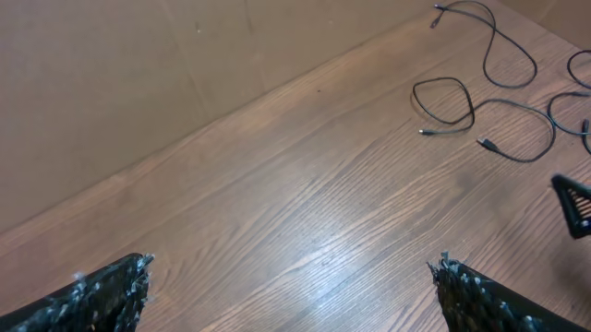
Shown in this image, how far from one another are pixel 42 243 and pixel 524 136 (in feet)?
3.355

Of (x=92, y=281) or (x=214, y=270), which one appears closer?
(x=92, y=281)

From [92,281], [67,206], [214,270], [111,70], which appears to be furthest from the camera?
[67,206]

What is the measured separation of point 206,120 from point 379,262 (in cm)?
47.7

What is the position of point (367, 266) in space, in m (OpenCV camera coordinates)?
(0.128, 0.179, 0.538)

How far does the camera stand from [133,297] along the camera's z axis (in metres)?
0.088

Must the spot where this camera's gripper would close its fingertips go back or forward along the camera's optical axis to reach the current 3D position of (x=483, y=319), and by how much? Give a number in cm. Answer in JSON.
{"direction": "back", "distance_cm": 2.0}

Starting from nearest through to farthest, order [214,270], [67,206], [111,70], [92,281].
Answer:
[92,281]
[111,70]
[214,270]
[67,206]

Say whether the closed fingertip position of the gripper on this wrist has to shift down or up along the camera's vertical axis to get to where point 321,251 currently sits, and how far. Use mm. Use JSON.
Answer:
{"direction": "down", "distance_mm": 123}

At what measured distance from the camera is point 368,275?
53.0cm

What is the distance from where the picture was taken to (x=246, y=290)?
1.731 feet

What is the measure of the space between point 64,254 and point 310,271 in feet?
1.556

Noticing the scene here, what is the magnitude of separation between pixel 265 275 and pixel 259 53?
44.8 centimetres

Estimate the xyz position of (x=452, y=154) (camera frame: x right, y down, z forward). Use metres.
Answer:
(0.331, -0.026, 0.637)

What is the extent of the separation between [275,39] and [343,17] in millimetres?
186

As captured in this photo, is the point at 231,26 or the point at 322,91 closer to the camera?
the point at 231,26

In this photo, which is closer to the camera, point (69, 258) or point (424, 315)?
point (424, 315)

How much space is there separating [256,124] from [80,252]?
1.426ft

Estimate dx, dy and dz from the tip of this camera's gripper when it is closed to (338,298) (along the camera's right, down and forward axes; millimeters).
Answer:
(73, 194, 420)

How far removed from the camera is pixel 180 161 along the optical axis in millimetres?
658

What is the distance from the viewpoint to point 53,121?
49.5 centimetres

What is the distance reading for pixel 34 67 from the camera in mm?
424

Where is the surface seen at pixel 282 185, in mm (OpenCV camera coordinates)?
(-30, 40, 620)

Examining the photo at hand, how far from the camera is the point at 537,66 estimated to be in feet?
2.436

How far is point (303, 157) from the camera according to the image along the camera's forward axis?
650 mm

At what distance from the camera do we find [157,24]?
0.476 m

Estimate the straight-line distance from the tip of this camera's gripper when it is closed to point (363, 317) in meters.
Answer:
0.473
